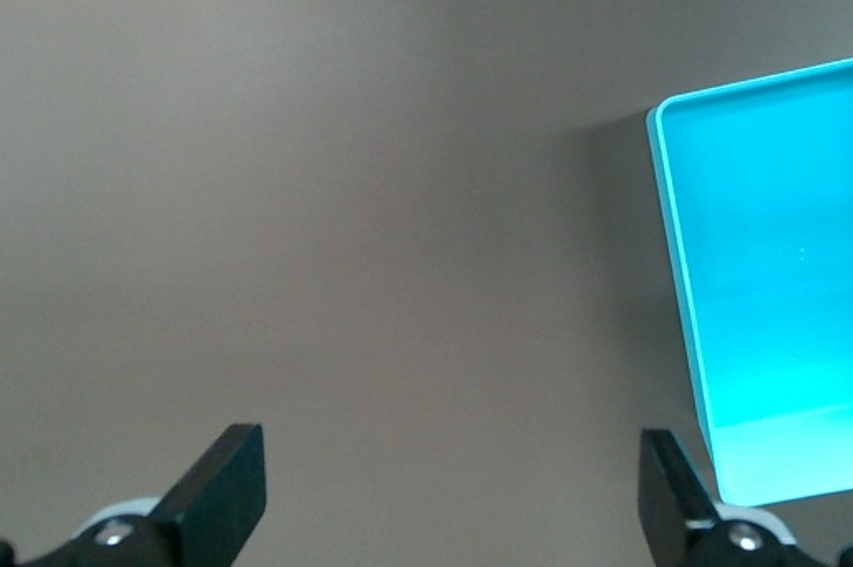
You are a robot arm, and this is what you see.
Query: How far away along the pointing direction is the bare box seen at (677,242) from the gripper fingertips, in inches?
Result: 13.1 in
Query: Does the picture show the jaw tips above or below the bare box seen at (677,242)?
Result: below
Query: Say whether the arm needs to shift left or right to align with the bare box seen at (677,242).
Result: right
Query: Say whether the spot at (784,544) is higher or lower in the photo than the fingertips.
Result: lower
